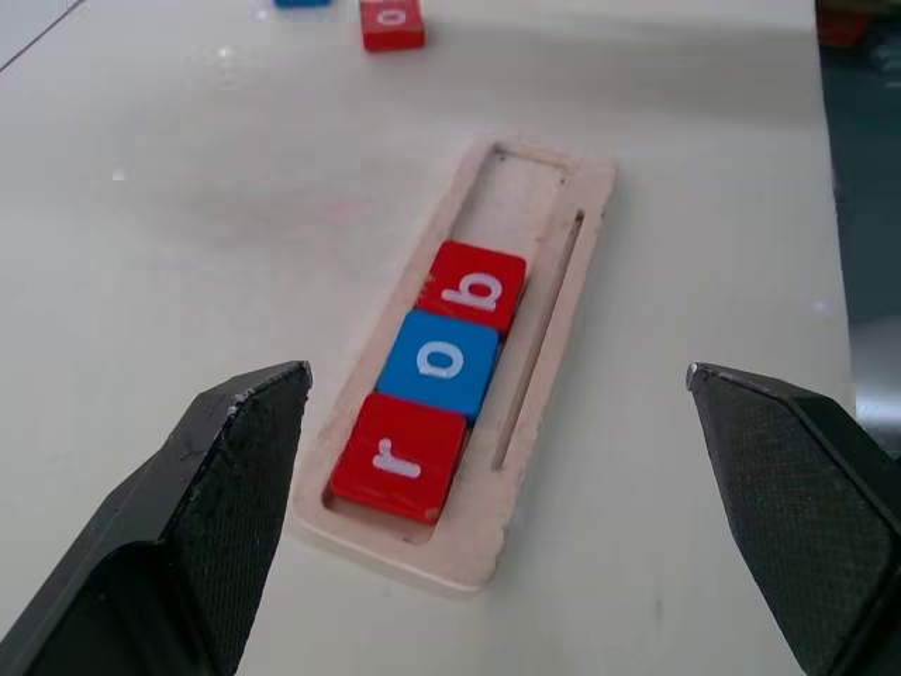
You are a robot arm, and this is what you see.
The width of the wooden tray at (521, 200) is 5.9 cm.
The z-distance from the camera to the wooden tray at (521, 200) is 21.5 cm.
